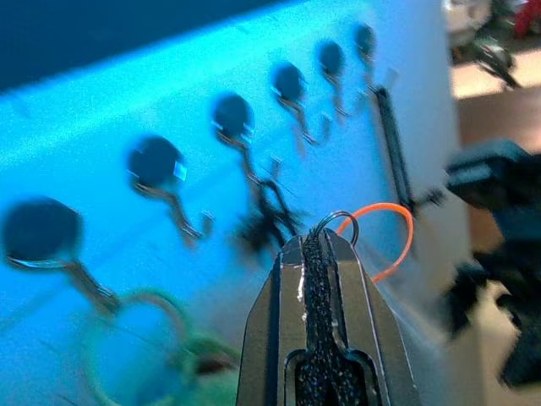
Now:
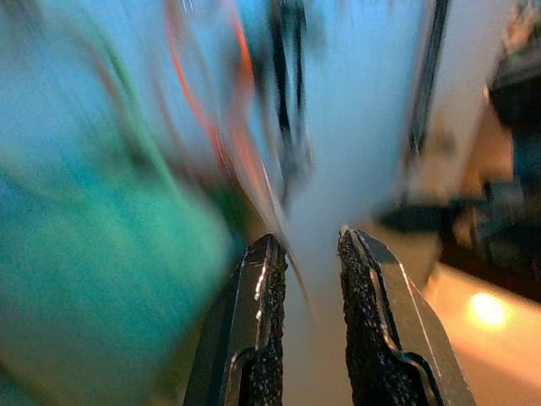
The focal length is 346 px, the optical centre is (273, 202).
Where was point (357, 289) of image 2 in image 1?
on the gripper
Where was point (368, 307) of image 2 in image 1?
on the gripper
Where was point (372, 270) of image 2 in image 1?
on the gripper
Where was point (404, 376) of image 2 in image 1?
on the gripper
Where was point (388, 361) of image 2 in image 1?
on the gripper
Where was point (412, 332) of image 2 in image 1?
on the gripper
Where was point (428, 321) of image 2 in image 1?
on the gripper
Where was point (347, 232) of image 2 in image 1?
on the gripper
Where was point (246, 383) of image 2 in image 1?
on the gripper
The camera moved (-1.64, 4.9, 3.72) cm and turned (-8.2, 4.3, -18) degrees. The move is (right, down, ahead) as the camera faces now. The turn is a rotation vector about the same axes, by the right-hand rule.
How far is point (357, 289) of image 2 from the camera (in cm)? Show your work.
Same point in image 1: it moves with the camera, so can't triangulate
Depth by eye ≈ 8.6 cm
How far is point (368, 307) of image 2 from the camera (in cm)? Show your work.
Same point in image 1: it moves with the camera, so can't triangulate
Depth by eye ≈ 7.8 cm
